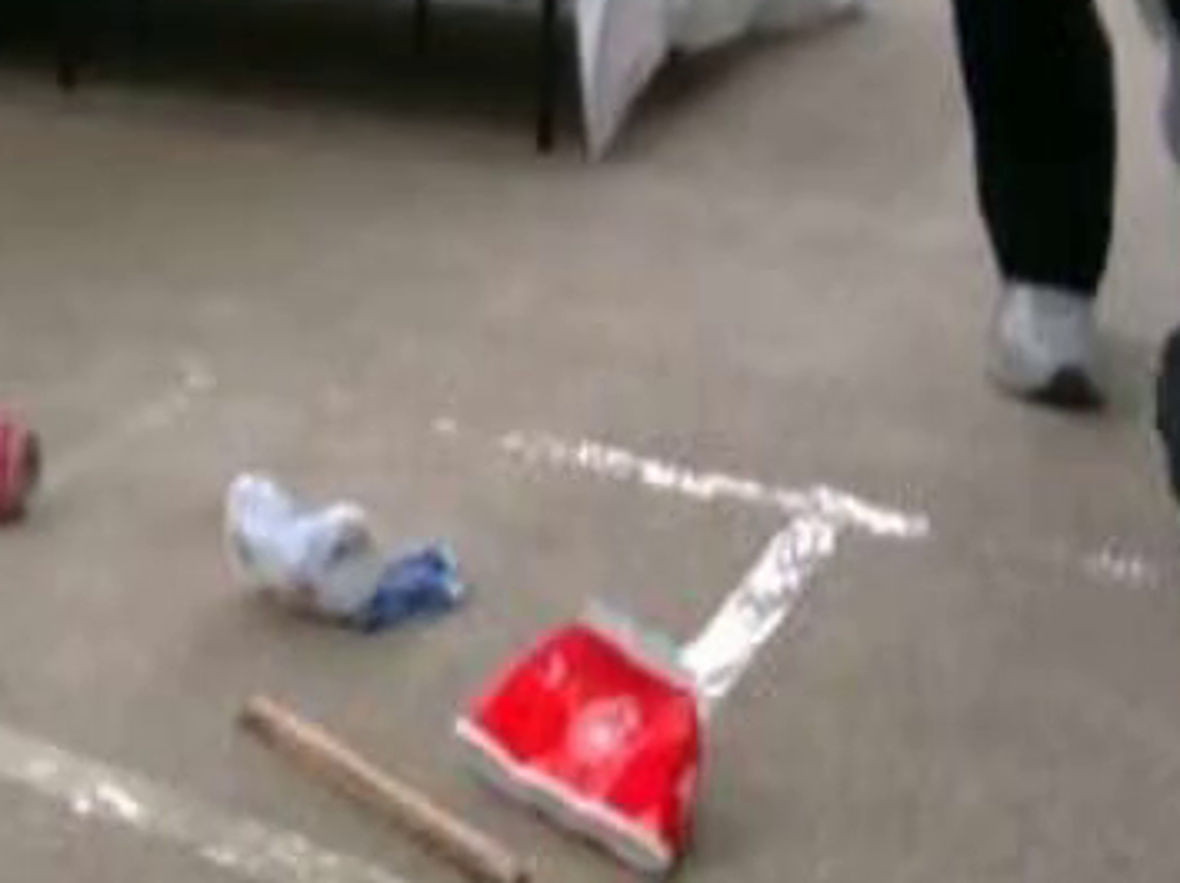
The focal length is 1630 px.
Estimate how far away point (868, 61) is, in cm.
326.2
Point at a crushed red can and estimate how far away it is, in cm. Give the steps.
Location: (581, 731)
Edges: (506, 671), (697, 785)
Span in pixels = sqrt((697 - 506)^2 + (785 - 671)^2) = 222 px
Real span ≈ 14.6 cm
Depth = focal length * real span / span in pixels = 1630 * 14.6 / 222 = 107.2 cm
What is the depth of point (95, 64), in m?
3.215
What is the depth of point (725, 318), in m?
1.849
